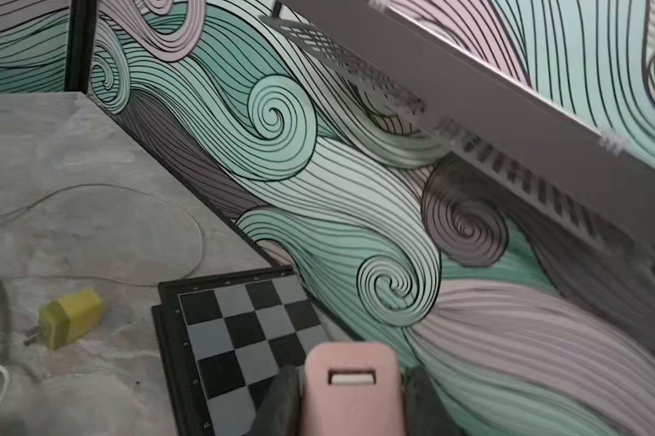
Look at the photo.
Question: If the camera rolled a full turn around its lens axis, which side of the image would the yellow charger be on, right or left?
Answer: left

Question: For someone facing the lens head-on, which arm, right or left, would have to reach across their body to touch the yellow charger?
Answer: left

